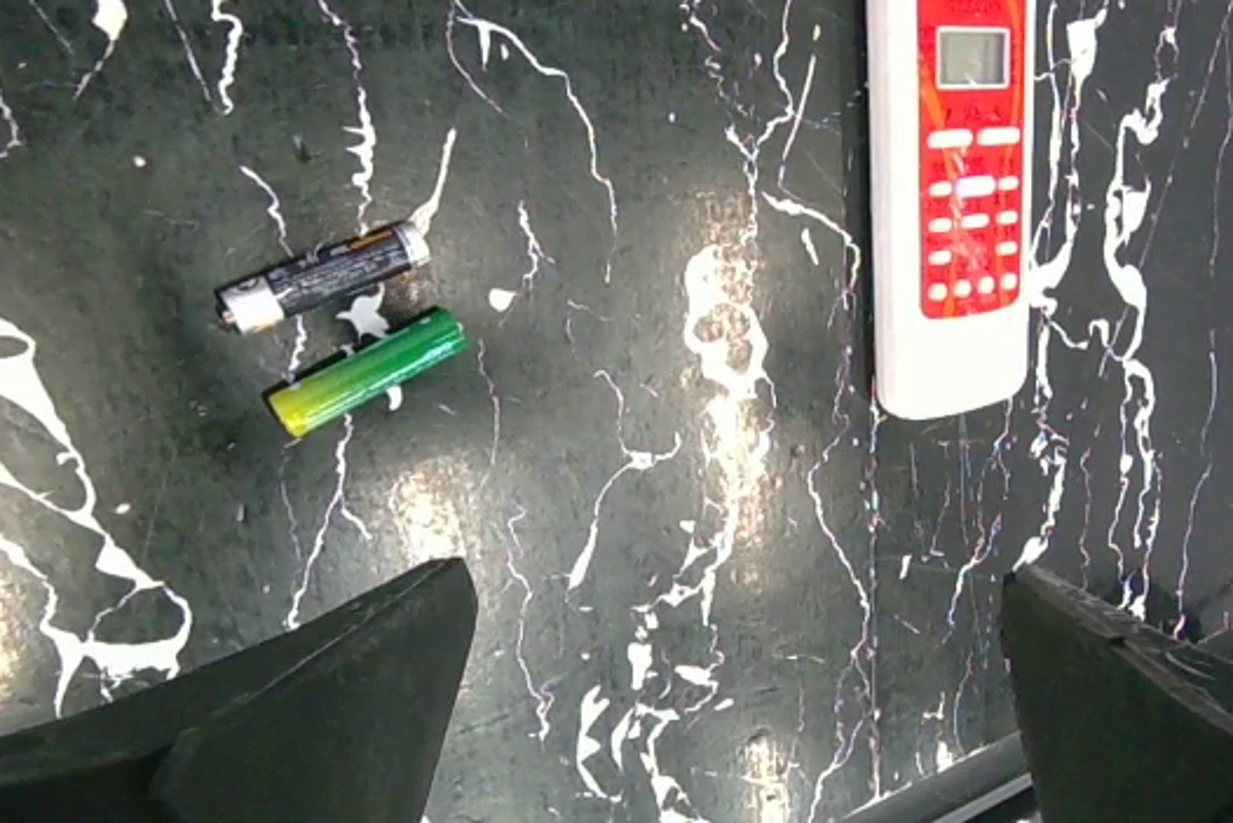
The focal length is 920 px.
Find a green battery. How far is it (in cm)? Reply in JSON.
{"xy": [364, 371], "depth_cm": 20.0}
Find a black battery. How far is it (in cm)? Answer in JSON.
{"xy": [322, 273], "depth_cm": 19.3}
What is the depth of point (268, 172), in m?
0.189
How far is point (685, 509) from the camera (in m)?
0.261
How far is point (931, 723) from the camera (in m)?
0.339
